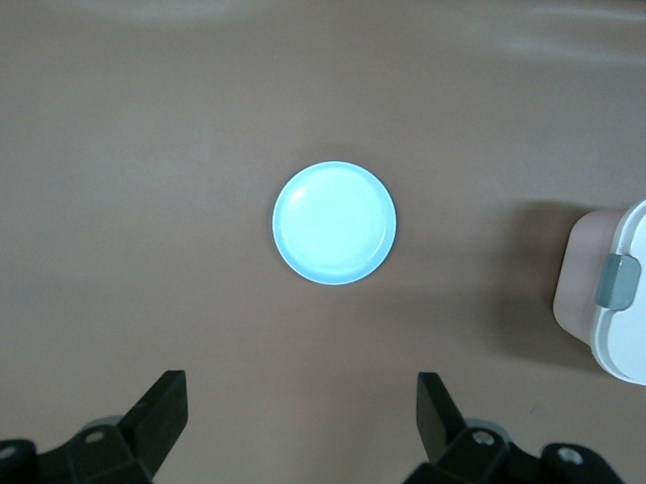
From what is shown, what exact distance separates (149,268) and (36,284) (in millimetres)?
186

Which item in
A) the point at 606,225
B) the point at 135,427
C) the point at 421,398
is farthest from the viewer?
the point at 606,225

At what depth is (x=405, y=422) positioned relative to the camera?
25.22 inches

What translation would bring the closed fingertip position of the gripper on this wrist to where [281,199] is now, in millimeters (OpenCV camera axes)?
(-57, -133, 426)

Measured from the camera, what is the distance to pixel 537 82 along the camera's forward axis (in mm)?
584

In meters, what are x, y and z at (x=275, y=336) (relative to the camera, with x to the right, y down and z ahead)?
(-0.082, 0.144, 0.626)

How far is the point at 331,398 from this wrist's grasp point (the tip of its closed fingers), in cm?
50.9

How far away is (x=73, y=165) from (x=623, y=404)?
960 millimetres

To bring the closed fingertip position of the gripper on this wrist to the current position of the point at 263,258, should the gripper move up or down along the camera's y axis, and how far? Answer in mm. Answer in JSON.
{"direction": "up", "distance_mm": 43}

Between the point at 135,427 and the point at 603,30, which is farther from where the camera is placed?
the point at 603,30

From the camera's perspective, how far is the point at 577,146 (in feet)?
1.948

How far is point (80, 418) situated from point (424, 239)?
25.02 inches

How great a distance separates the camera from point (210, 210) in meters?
0.606

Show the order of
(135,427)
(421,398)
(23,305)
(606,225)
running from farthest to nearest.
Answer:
(23,305) > (606,225) > (421,398) > (135,427)

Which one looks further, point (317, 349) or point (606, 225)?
point (317, 349)

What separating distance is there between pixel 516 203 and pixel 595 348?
233 millimetres

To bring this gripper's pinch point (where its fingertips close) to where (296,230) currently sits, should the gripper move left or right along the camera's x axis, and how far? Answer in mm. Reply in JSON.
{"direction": "left", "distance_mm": 36}

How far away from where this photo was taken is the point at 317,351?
628 millimetres

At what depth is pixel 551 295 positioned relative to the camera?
618 millimetres

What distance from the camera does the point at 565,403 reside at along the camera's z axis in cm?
63.7

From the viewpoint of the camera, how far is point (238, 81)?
1.922 feet

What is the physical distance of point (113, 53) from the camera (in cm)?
58.2

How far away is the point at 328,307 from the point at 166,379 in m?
0.485

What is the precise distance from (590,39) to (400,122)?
0.307m

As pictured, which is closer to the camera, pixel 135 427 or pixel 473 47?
pixel 135 427

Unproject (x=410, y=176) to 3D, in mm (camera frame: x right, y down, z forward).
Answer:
(129, -106, 600)

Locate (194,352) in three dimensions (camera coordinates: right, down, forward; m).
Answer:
(-0.213, 0.172, 0.630)
